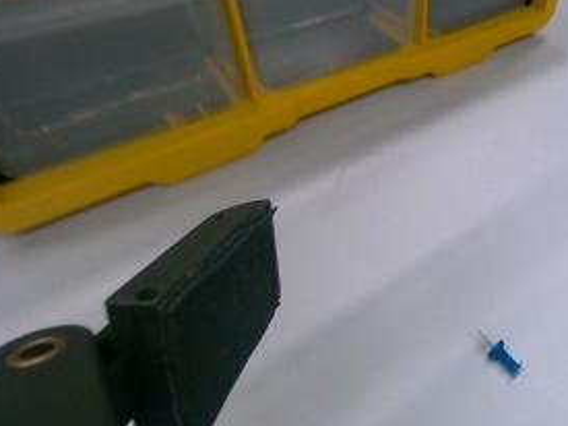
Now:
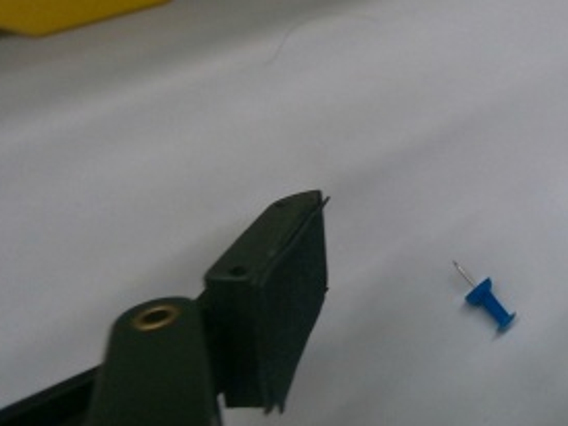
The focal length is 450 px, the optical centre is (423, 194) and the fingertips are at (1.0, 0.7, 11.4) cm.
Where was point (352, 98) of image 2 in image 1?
[393, 214]
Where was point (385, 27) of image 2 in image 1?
[412, 159]
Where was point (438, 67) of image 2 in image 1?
[455, 186]
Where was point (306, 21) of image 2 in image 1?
[356, 159]
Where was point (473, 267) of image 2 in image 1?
[490, 333]
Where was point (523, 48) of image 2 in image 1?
[516, 166]
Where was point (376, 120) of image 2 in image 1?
[412, 230]
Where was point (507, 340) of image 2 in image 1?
[517, 382]
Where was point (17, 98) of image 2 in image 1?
[166, 230]
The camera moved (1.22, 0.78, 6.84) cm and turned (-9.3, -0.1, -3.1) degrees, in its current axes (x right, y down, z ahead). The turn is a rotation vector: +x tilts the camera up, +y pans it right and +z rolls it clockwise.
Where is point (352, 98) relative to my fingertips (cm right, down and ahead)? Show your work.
Same point in image 1: (393, 214)
Lens distortion: small
Without the rotation = (393, 214) rotated by (9.3, 0.1, 3.1) degrees = (395, 139)
Disparity in x = 395 − 352 = 43 px
Pixels from centre = 395 − 423 = -28 px
Depth = (focal length × move right − pixels from centre × move ahead) ÷ disparity = (450 × 1.22 − (-28) × 6.84) ÷ 43 = (549 − (-191.52)) ÷ 43 = 740.52 ÷ 43 = 17.2 cm
Right of the camera = (x − centre x) × depth ÷ focal length = (352 − 423) × 17.2 ÷ 450 = -2.7 cm
Down from the camera = (y − centre y) × depth ÷ focal length = (98 − 194) × 17.2 ÷ 450 = -3.7 cm
From the fingertips = (right, down, depth) − fingertips = (-2.7, -3.7, 17.2) − (1.0, 0.7, 11.4) = (-3.7, -4.4, 5.8) cm
Would the fingertips close on that exact spot? no
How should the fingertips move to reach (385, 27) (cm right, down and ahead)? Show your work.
Same point in image 1: (412, 159)
Lens distortion: small
Without the rotation = (412, 159) rotated by (9.3, 0.1, 3.1) degrees = (416, 83)
Disparity in y = 83 − 27 = 56 px
Pixels from centre = 83 − 194 = -111 px
Depth = (focal length × move down − pixels from centre × move ahead) ÷ disparity = (450 × 0.78 − (-111) × 6.84) ÷ 56 = (351 − (-759.24)) ÷ 56 = 1110.24 ÷ 56 = 19.8 cm
Right of the camera = (x − centre x) × depth ÷ focal length = (385 − 423) × 19.8 ÷ 450 = -1.7 cm
Down from the camera = (y − centre y) × depth ÷ focal length = (27 − 194) × 19.8 ÷ 450 = -7.3 cm
From the fingertips = (right, down, depth) − fingertips = (-1.7, -7.3, 19.8) − (1.0, 0.7, 11.4) = (-2.7, -8.0, 8.4) cm
Would the fingertips close on that exact spot? no
